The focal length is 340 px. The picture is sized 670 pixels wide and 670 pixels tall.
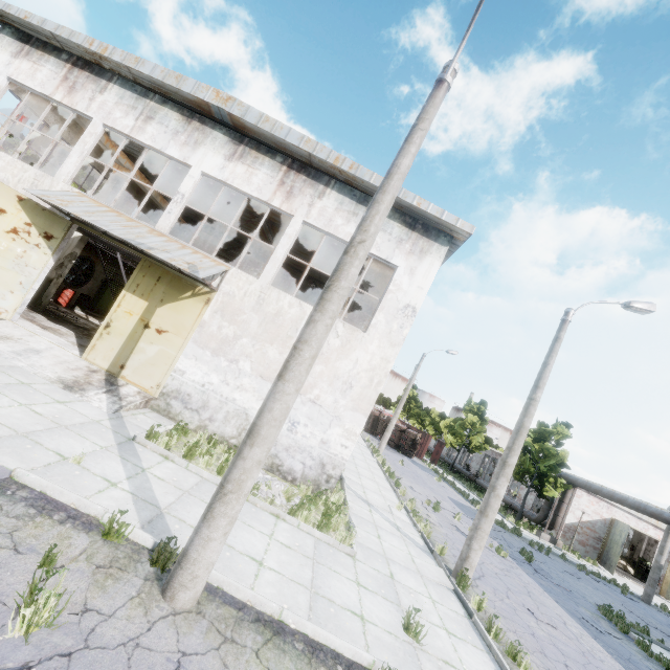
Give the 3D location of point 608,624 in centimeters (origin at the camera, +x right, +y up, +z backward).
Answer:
(1039, -1099, -1272)

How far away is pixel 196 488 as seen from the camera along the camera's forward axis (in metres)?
7.38

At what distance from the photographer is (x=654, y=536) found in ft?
91.8

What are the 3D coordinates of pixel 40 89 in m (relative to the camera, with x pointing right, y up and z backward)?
(-10.81, 9.01, -12.29)

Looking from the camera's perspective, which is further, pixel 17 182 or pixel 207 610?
pixel 17 182

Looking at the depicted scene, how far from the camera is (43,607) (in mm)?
3297

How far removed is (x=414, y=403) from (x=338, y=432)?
59261mm

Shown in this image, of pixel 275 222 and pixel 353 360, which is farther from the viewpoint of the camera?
pixel 275 222

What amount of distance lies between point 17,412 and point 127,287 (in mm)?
5590

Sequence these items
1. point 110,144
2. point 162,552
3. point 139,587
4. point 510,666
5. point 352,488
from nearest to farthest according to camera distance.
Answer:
point 139,587
point 162,552
point 510,666
point 352,488
point 110,144

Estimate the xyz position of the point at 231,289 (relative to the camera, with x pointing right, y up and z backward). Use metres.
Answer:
(-3.51, 1.55, -11.41)

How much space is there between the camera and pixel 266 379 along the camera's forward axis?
11.0 meters

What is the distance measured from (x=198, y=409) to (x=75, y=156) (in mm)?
10095

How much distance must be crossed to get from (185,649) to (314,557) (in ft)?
12.0

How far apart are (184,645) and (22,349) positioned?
1019 cm

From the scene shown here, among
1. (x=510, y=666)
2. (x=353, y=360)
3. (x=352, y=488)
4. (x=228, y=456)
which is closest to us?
(x=510, y=666)

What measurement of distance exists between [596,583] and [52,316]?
3187cm

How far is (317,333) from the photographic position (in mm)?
4770

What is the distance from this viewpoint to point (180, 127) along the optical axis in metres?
12.2

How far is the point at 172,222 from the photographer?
11.9 m

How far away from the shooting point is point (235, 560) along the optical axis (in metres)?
5.67

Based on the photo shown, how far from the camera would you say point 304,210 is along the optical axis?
11.9 meters

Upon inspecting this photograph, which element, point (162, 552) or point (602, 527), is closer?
point (162, 552)
